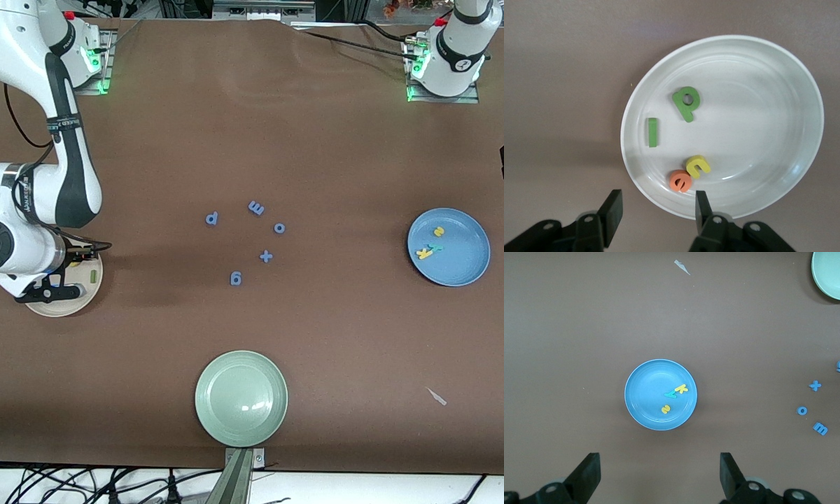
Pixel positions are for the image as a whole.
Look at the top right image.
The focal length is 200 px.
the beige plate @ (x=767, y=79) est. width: 19.3 centimetres
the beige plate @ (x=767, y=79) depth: 19.4 centimetres
